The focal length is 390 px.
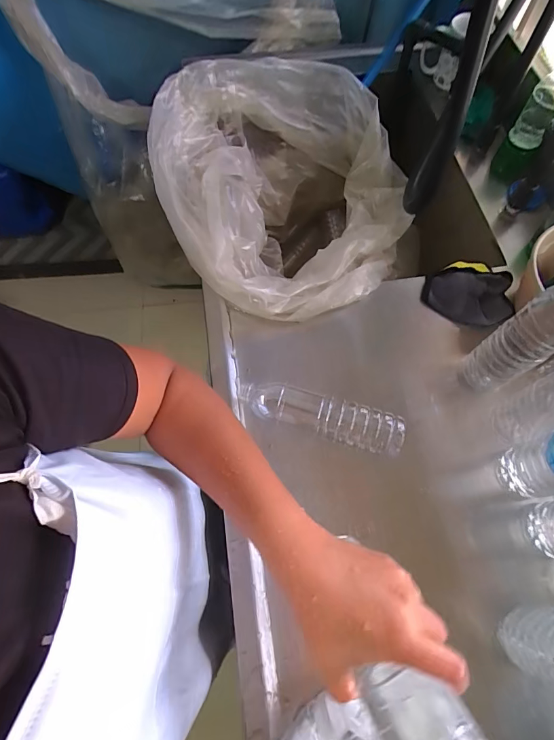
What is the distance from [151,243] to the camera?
1.229 meters

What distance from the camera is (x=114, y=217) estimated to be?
3.895 ft

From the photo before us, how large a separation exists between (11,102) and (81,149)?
0.227 meters

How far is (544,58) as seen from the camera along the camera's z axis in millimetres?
577

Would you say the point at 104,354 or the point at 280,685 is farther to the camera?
the point at 280,685

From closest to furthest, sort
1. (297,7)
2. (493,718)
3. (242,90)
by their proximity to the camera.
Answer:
(493,718)
(242,90)
(297,7)

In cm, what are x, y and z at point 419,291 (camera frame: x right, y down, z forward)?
(22.4, -12.4, 60.8)

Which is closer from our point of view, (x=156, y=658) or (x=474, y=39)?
(x=156, y=658)

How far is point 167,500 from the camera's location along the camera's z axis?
334 mm

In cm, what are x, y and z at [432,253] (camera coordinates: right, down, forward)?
(31.9, -24.0, 79.6)

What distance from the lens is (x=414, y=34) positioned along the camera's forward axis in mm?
769

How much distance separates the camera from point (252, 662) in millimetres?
411

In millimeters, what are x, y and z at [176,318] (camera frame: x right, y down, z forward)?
(-453, -232, 1739)

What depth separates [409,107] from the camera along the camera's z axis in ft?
2.884

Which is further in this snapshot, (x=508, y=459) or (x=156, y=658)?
(x=508, y=459)

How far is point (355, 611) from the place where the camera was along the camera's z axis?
0.271 metres

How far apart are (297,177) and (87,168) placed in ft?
2.040

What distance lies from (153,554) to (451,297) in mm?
508

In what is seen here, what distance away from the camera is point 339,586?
0.279 metres

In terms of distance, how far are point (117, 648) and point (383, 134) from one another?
2.897 feet

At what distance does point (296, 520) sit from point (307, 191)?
846 mm

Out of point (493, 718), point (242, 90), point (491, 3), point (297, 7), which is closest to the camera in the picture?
point (491, 3)

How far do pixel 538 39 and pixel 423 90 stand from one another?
31.2 centimetres
